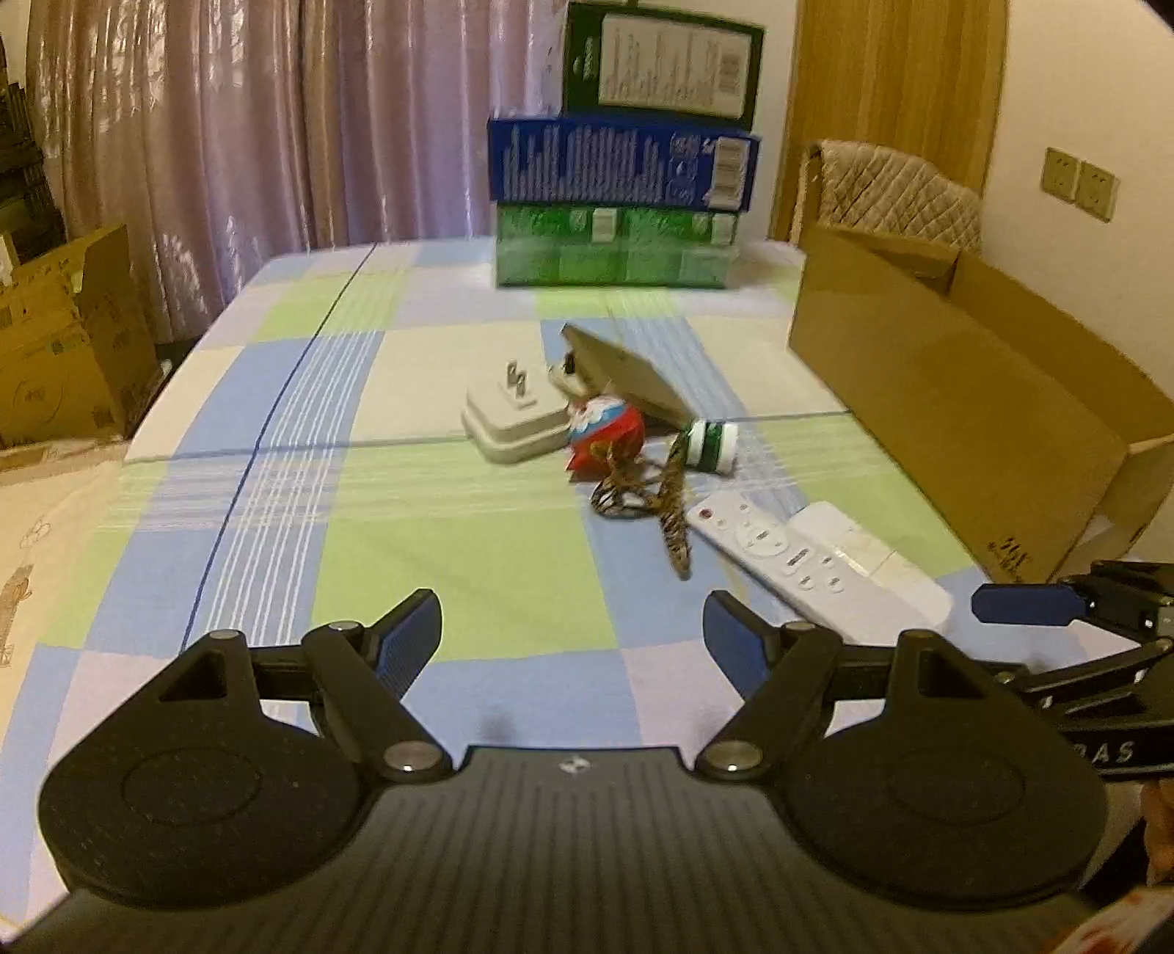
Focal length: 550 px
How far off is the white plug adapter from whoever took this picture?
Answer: Seen from the camera, the white plug adapter lies at a depth of 33.6 centimetres.
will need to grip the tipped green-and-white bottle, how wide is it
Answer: The width across the tipped green-and-white bottle works out to 3.2 centimetres.
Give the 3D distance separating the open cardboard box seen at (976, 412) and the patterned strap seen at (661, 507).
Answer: Measured point to point, the open cardboard box and the patterned strap are 21.1 centimetres apart.
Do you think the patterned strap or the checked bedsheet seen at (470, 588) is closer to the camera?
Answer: The patterned strap and the checked bedsheet differ in depth, and the closer of them is the checked bedsheet.
